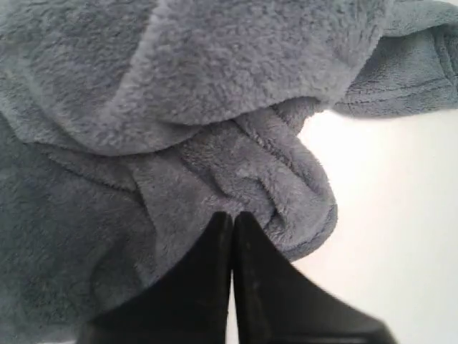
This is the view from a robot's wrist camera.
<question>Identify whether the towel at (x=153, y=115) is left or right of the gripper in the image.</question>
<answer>Left</answer>
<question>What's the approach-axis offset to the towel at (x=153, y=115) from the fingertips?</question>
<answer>4.8 centimetres</answer>
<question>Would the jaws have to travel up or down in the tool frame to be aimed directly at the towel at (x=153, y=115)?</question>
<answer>Up</answer>
